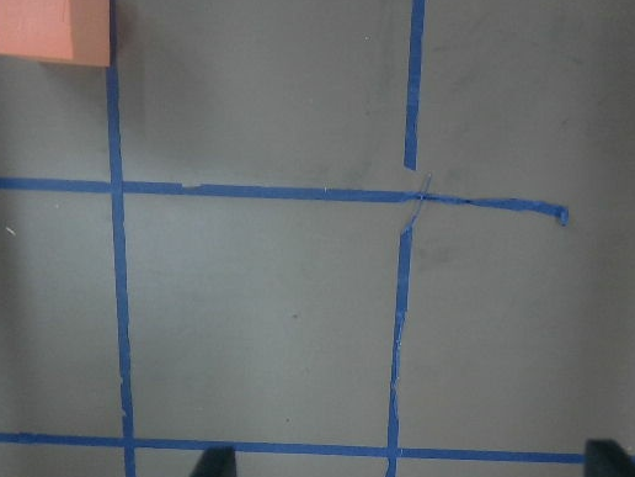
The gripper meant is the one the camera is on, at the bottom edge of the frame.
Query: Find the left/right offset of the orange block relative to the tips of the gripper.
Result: 23.5 cm left.
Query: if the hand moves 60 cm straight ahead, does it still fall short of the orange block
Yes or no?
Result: No.
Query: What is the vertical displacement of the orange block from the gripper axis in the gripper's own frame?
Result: 20.2 cm up.
